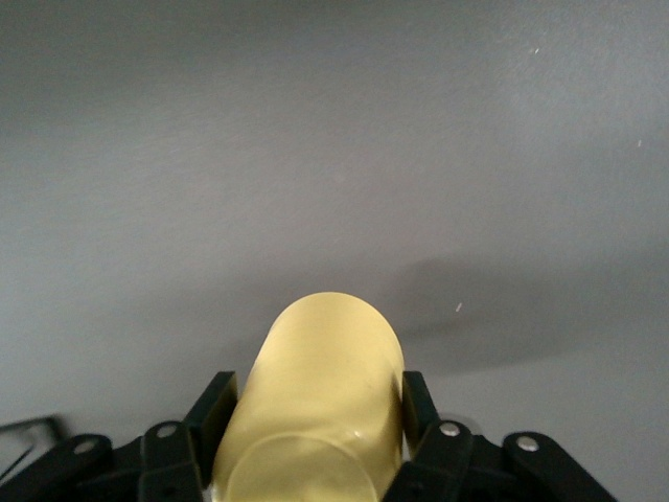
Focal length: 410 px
Input: whats closer to the camera the yellow cup @ (325, 357) or the spot at pixel (518, 155)
Output: Going with the yellow cup @ (325, 357).
Input: Find the depth of the spot at pixel (86, 164).
Output: Close to 285 mm.
Input: Does the spot at pixel (363, 149) or the spot at pixel (299, 383) sit farther from the camera?
Output: The more distant is the spot at pixel (363, 149).
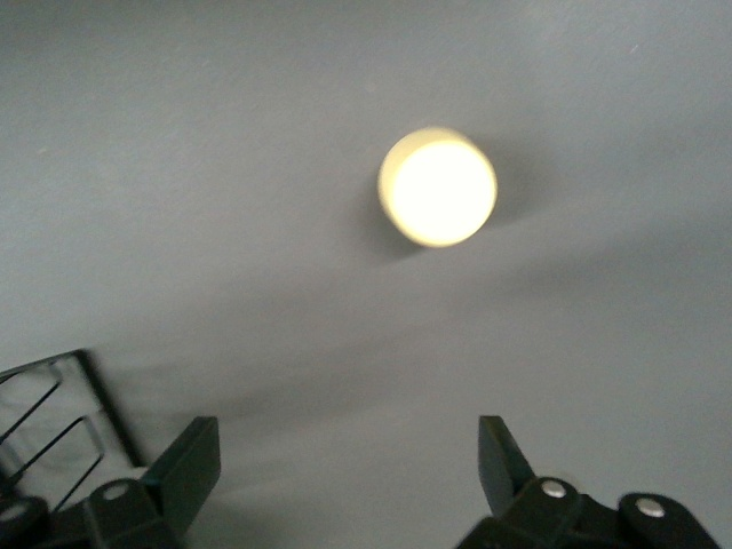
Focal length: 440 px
Input: whats closer to the camera the yellow cup @ (437, 188) or the spot at pixel (74, 421)
Output: Going with the yellow cup @ (437, 188).
Input: Find the depth of the spot at pixel (190, 216).
Output: Close to 335 mm.
Input: Does the spot at pixel (114, 95) or the spot at pixel (605, 450) sit farther from the camera?
Output: The more distant is the spot at pixel (605, 450).
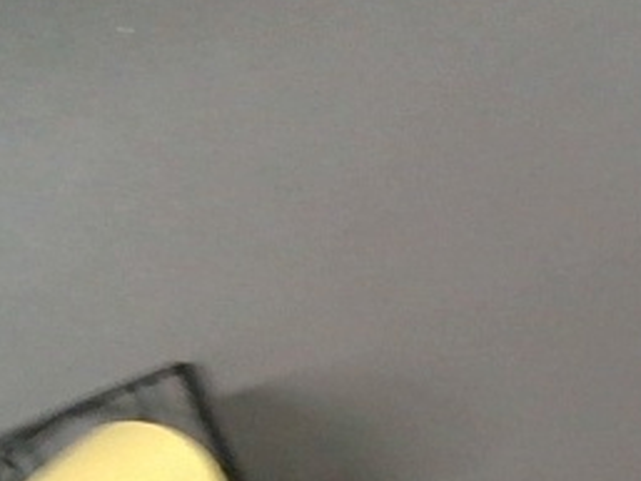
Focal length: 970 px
Input: Find the depth of the spot at pixel (609, 36).
Output: Close to 444 mm.
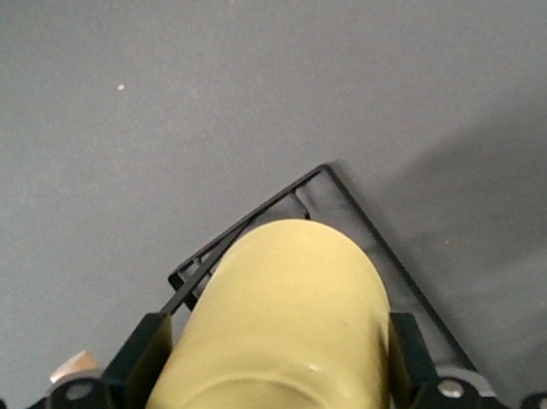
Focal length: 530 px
Input: Find the depth of the yellow cup @ (279, 361).
Output: Close to 122 mm.
